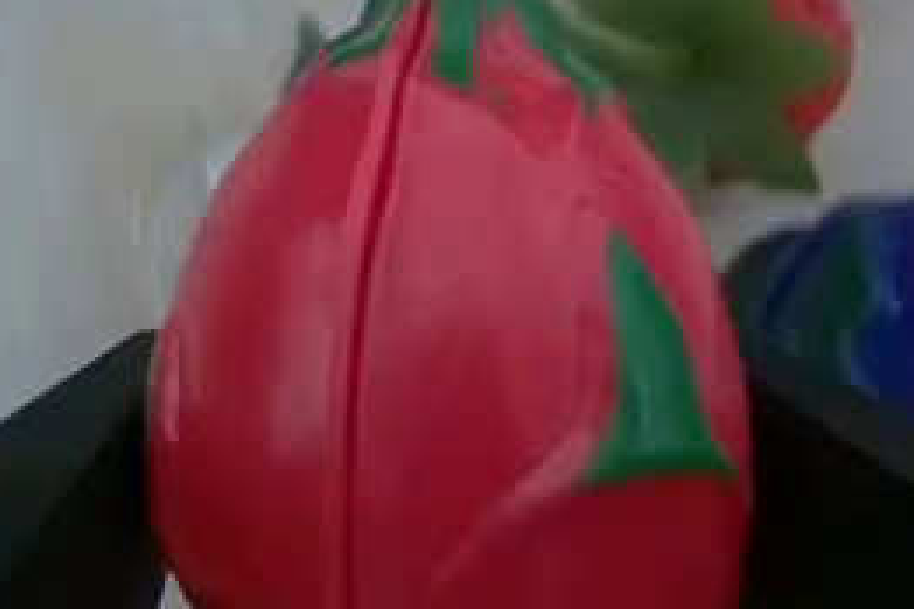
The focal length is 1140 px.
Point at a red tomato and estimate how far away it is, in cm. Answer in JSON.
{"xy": [453, 491], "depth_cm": 7.1}
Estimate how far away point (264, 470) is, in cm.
7.4
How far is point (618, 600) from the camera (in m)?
0.073
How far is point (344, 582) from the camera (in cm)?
7.1
